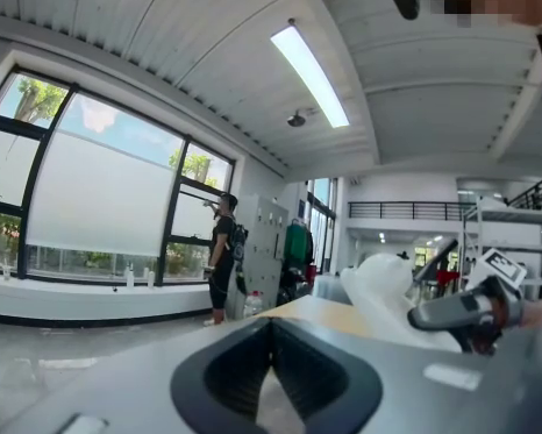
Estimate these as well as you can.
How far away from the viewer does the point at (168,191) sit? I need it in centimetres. Maybe 213.5 cm.
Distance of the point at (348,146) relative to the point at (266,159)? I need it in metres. It comes to 1.410 m.
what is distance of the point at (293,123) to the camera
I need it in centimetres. I'd say 176.0 cm.
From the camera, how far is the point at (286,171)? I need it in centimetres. I'd estimate 365.1 cm.
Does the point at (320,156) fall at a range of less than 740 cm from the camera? yes
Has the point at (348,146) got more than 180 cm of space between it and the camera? yes
